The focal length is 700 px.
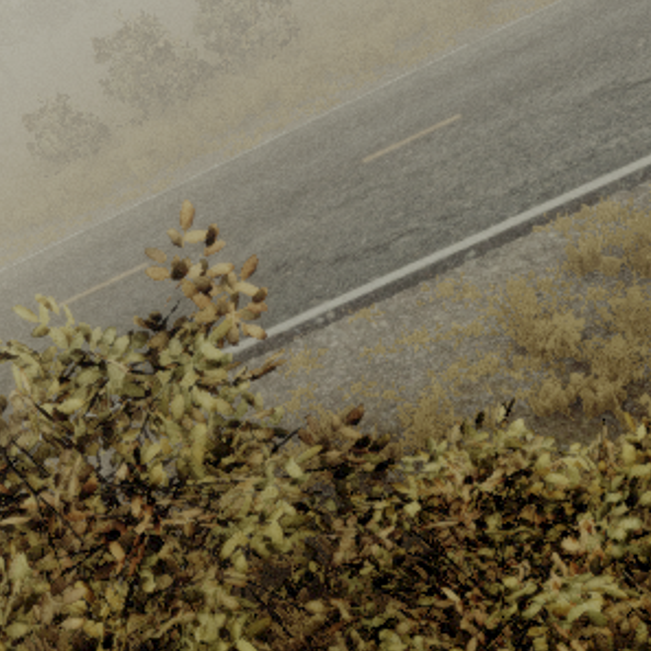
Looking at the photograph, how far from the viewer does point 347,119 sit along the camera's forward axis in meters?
15.1

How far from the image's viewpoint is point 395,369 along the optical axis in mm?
8415

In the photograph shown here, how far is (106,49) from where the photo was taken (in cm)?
1959

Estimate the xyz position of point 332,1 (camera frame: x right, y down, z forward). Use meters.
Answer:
(-0.14, -9.91, 24.17)

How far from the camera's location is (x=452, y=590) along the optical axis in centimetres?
381

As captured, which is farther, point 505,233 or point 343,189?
point 343,189

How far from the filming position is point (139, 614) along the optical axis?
12.4ft

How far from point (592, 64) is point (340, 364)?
7.47 meters

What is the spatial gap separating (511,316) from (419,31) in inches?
524

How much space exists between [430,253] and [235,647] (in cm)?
704

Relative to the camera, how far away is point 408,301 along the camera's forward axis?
9458 mm

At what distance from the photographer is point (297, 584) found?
20.0ft

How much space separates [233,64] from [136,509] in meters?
20.6

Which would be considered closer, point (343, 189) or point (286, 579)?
point (286, 579)

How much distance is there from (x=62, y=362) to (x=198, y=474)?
1.24m

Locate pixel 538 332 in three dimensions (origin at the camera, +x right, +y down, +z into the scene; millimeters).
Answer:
(1999, 133, 7585)

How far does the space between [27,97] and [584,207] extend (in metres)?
28.5

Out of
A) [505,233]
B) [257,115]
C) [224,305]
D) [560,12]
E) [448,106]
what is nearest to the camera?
[224,305]

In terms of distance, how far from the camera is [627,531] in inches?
138

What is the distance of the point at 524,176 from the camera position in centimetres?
1088

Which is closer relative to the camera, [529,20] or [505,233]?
[505,233]

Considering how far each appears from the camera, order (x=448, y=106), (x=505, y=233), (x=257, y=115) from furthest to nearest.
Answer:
(x=257, y=115) > (x=448, y=106) > (x=505, y=233)
